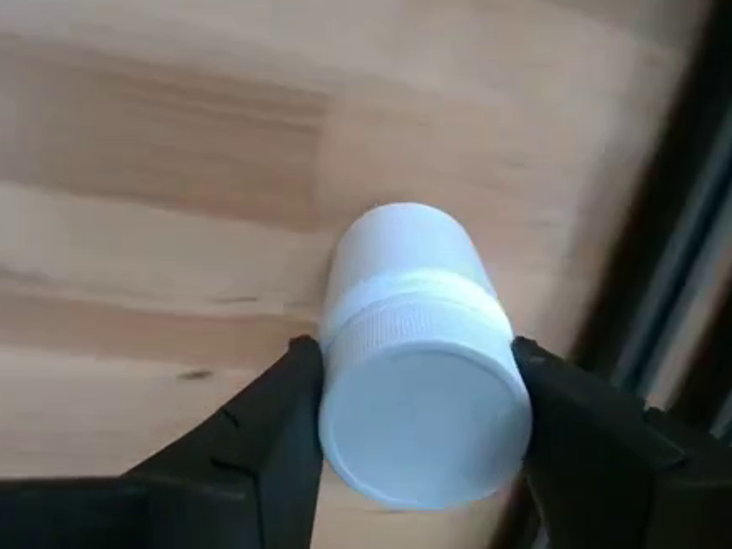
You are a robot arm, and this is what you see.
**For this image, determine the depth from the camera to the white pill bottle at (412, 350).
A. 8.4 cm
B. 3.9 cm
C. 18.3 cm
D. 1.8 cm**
A

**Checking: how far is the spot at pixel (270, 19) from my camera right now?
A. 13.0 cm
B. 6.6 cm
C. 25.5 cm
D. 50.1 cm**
A

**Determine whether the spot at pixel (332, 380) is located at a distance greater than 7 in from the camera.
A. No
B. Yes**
A

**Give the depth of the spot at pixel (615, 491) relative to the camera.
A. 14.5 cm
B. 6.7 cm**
B

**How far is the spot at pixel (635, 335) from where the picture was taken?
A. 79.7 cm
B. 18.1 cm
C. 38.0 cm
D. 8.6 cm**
B

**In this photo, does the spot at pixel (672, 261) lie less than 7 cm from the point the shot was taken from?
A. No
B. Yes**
A

